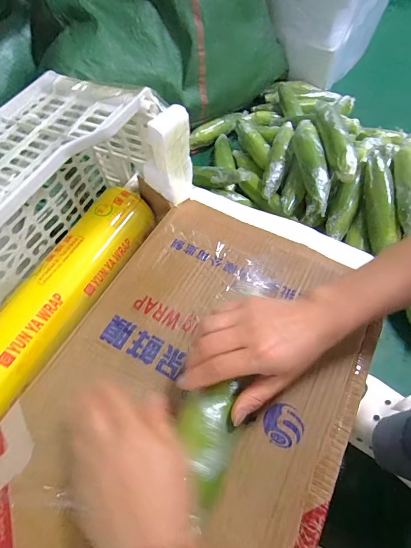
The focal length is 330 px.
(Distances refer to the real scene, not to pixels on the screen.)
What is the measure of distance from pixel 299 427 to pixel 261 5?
3.640 feet

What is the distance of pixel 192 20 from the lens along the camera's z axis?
0.79 metres

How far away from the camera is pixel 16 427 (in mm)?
335

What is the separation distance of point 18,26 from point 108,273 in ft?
2.66

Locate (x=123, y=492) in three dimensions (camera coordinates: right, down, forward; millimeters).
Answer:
(-56, 150, 225)

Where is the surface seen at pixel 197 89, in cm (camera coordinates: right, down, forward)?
(-2.2, -50.4, 89.3)

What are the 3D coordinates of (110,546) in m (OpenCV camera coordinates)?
(-0.061, 0.176, 0.211)

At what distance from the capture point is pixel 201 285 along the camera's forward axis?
1.362 ft

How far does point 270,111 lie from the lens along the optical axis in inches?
40.70

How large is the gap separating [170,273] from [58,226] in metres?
0.22

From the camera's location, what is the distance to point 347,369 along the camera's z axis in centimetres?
35.5

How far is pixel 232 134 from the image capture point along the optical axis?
1027 millimetres

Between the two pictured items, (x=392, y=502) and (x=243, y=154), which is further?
(x=243, y=154)

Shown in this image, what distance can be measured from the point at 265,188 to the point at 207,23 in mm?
485

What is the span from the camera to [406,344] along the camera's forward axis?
653 millimetres

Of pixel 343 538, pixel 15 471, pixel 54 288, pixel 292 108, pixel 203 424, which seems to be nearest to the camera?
pixel 203 424

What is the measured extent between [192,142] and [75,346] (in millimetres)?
786

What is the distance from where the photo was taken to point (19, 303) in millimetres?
422

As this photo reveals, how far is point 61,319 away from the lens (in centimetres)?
43.3

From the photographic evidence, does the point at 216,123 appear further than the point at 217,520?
Yes

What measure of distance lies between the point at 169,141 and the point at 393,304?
1.044 feet

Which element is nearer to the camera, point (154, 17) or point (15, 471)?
point (15, 471)

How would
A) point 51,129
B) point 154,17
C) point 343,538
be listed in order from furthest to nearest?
point 154,17, point 343,538, point 51,129
